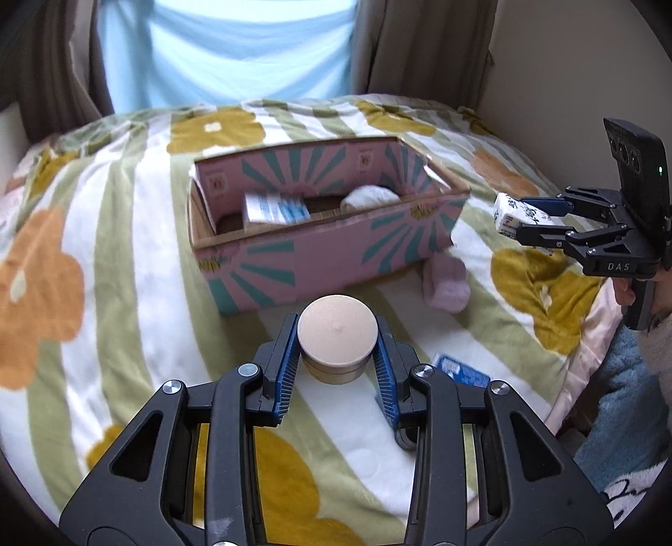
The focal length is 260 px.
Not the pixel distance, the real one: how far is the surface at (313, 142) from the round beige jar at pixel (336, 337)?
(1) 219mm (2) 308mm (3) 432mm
(2) 308mm

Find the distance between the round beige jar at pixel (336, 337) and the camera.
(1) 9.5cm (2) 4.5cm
(1) 9.5cm

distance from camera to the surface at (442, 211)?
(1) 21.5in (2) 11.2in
(2) 11.2in

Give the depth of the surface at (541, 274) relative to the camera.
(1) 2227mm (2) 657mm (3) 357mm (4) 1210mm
(3) 357mm

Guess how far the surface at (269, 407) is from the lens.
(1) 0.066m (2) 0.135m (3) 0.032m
(1) 0.066m

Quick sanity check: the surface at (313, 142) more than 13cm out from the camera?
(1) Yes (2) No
(1) Yes

